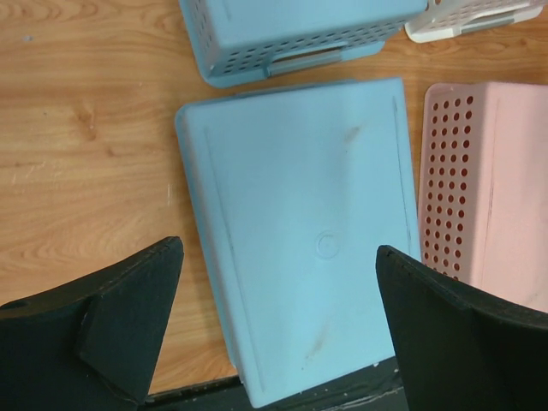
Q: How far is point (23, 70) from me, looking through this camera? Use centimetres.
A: 28.4 centimetres
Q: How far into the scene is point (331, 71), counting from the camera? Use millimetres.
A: 360 millimetres
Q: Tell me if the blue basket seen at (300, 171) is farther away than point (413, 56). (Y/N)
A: N
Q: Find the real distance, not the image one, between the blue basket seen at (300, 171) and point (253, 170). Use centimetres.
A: 3.9 centimetres
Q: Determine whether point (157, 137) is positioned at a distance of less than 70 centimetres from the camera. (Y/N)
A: Y
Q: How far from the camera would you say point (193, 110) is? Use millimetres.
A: 250 millimetres
